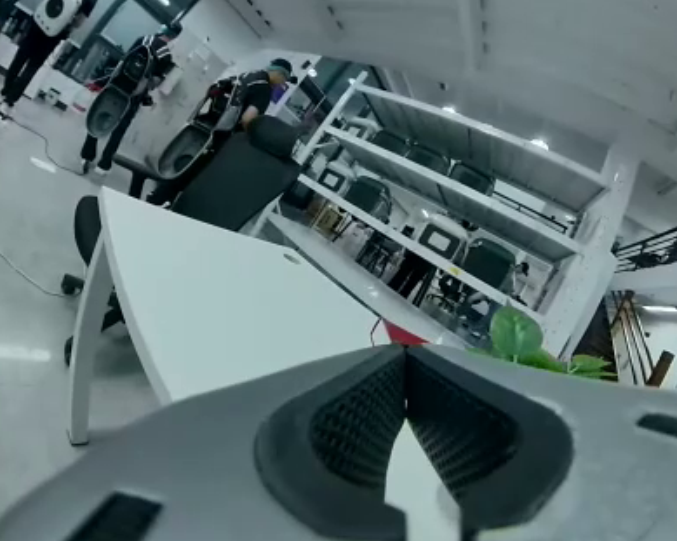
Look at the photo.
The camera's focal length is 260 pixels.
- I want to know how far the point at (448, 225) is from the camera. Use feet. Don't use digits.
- five feet
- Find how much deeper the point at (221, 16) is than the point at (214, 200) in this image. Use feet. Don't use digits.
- six feet
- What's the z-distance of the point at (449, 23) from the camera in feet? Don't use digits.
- five feet
